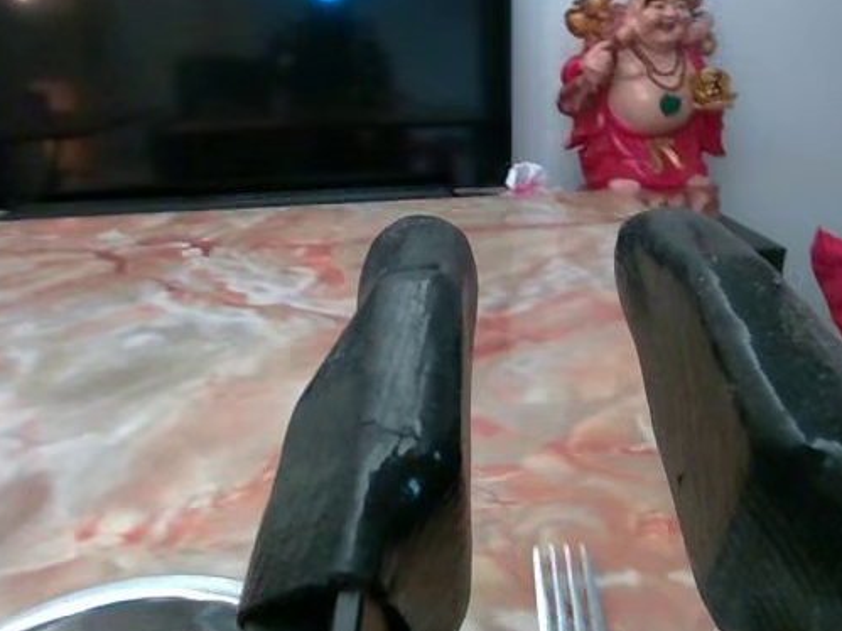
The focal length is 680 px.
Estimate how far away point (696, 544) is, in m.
0.079
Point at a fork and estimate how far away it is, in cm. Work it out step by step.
Pixel: (569, 591)
Edges: (537, 604), (599, 598)
Span in pixels = √((599 − 537)² + (604 − 598)²) = 62 px
Real span ≈ 2.4 cm
Depth = focal length × real span / span in pixels = 680 × 2.4 / 62 = 26.3 cm
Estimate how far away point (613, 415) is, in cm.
37.9
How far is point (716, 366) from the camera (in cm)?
6.8
